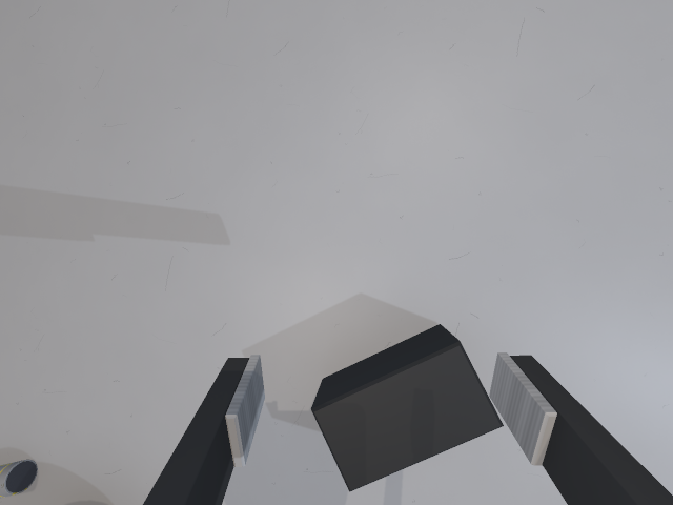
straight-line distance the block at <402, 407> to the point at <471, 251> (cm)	9
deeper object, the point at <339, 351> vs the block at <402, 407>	point at <339, 351>
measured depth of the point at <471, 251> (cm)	17
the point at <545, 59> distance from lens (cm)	17
